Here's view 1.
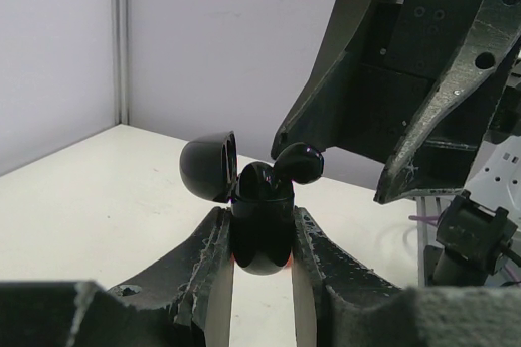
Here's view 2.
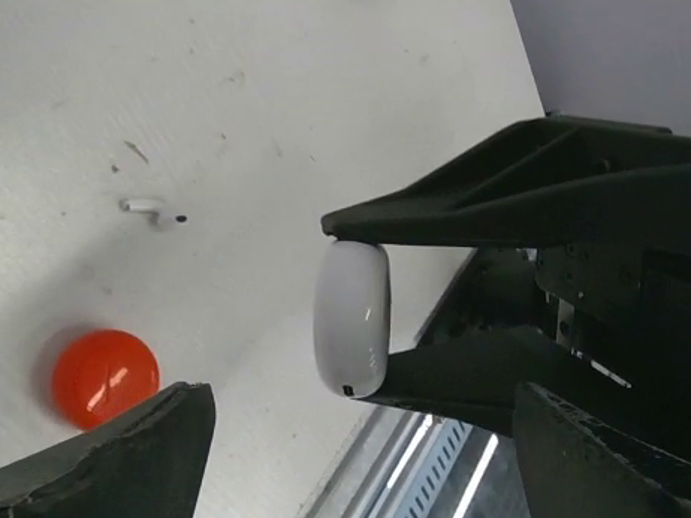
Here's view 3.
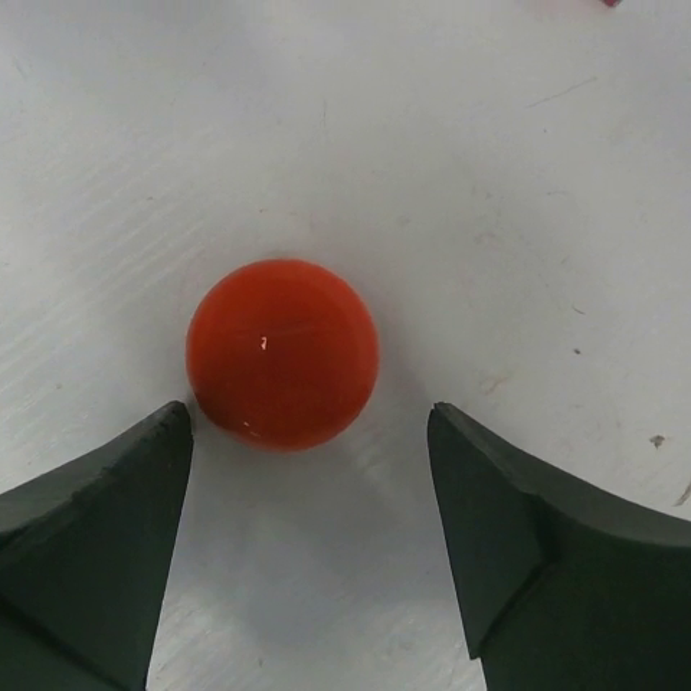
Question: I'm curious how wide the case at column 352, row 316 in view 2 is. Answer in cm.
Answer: 2.2

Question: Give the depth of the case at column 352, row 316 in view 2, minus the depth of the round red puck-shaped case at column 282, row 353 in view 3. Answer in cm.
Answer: 2.3

